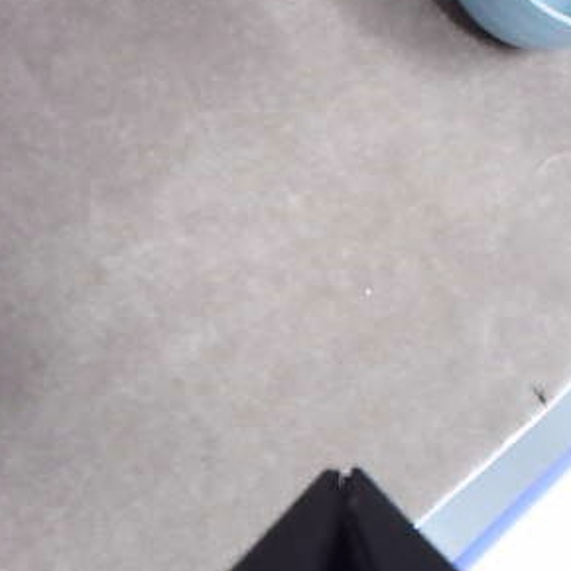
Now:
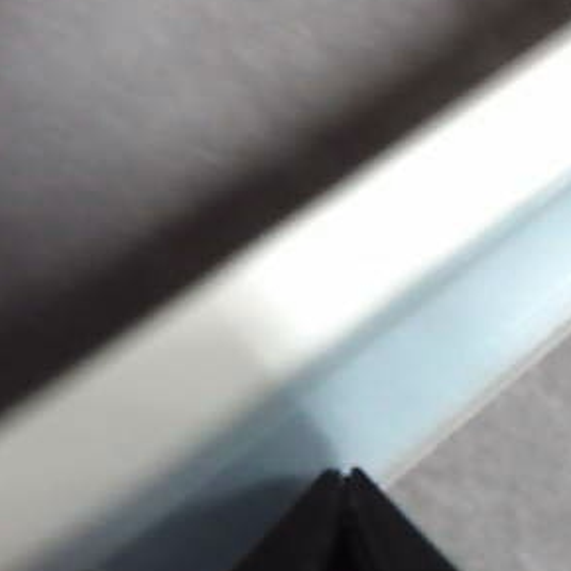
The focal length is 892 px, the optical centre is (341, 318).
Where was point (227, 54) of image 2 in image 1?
out of view
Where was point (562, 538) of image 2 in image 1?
[120, 202]
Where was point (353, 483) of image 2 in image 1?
on the gripper
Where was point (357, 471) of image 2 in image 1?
on the gripper
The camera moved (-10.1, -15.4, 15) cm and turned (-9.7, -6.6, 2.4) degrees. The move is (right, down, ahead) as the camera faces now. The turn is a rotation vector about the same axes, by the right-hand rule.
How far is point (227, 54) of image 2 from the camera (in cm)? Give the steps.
Same point in image 1: out of view, so can't triangulate
Depth by eye ≈ 19.4 cm
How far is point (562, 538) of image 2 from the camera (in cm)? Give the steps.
Same point in image 1: (120, 202)
Lens distortion: small
Corrected for the turn = (120, 202) rotated by (9.7, 6.6, -2.4) degrees = (213, 55)
Disparity in y = 55 − 538 = -483 px
Pixels from centre = 55 − 318 = -263 px
Depth = (focal length × move down − pixels from centre × move ahead) ÷ disparity = (892 × (-15.4) − (-263) × 15) ÷ (-483) = (-13736.8 − (-3945)) ÷ (-483) = -9791.8 ÷ (-483) = 20.3 cm
